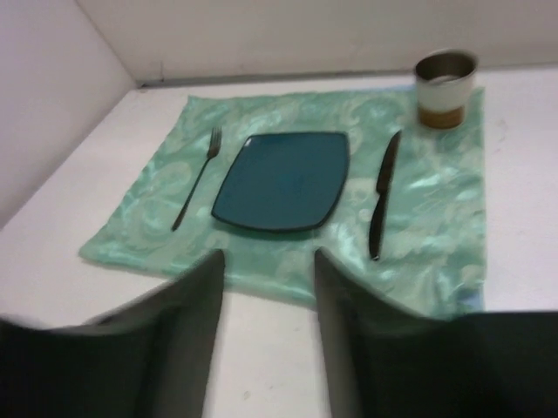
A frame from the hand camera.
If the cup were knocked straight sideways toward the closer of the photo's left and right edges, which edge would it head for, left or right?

right

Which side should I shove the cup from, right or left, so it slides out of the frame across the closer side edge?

left

